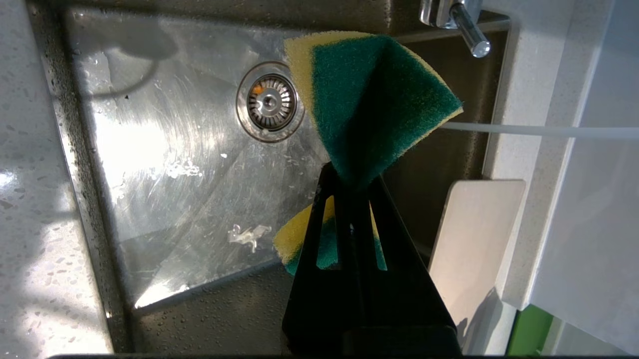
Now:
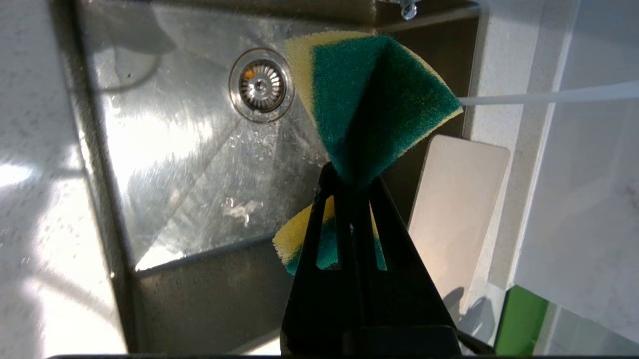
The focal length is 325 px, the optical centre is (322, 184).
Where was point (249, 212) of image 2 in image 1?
[257, 238]
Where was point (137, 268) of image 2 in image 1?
[136, 305]
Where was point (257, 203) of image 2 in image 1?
[266, 227]
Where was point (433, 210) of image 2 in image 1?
[458, 239]
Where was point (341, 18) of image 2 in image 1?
[355, 27]
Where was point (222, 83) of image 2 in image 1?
[229, 100]
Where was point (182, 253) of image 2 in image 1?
[186, 286]
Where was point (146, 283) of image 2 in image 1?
[147, 323]
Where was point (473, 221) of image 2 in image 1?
[493, 244]
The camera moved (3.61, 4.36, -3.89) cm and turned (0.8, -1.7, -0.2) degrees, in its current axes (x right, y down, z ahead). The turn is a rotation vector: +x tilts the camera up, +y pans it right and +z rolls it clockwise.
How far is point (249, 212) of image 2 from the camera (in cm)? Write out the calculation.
In image 1: (257, 238)
Lens distortion: small
Without the rotation = (257, 238) rotated by (-0.8, 1.7, 0.2) degrees = (267, 242)
Shift in y = 242 − 212 = 30 px
Pixels from centre = 242 − 184 = 58 px
Depth = (focal length × move down − pixels from centre × move ahead) / shift = (325 × 4.36 − 58 × (-3.89)) / 30 = (1417 − (-225.62)) / 30 = 1642.62 / 30 = 54.8 cm
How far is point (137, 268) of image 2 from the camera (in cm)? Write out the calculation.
In image 1: (136, 305)
Lens distortion: small
Without the rotation = (136, 305) rotated by (-0.8, 1.7, 0.2) degrees = (147, 308)
Shift in y = 308 − 268 = 40 px
Pixels from centre = 308 − 184 = 124 px
Depth = (focal length × move down − pixels from centre × move ahead) / shift = (325 × 4.36 − 124 × (-3.89)) / 40 = (1417 − (-482.36)) / 40 = 1899.36 / 40 = 47.5 cm
